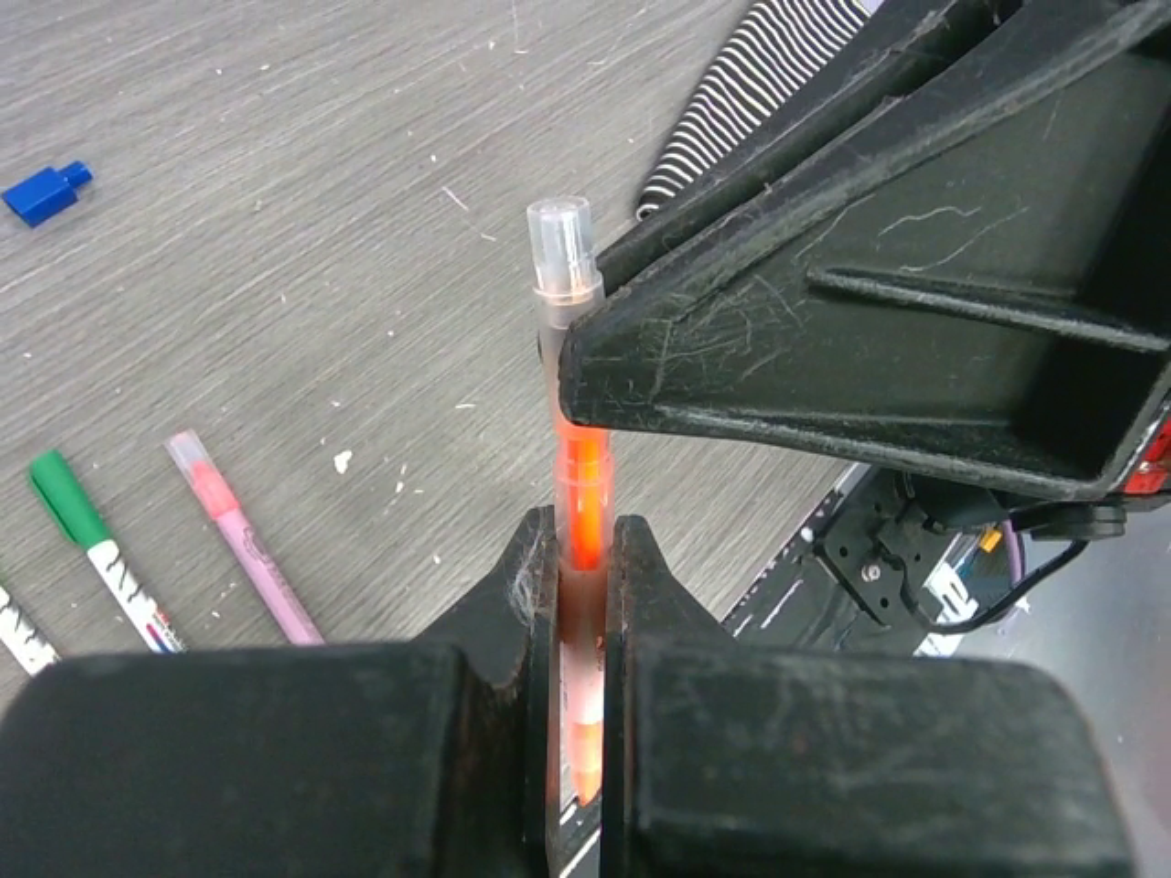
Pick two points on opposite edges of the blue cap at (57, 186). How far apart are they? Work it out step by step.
Actual size ≈ 3.3 cm
Edge pixels: (16, 211), (88, 168)
Apparent size = √((88 − 16)² + (211 − 168)²) = 84 px
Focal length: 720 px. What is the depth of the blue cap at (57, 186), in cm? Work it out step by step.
Depth = focal length × actual size ÷ apparent size = 720 × 3.3 ÷ 84 = 28.3 cm
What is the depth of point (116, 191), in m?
0.317
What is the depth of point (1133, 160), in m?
0.093
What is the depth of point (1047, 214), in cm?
9.5
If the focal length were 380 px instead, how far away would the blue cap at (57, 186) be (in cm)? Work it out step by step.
Depth = focal length × actual size ÷ apparent size = 380 × 3.3 ÷ 84 = 14.9 cm
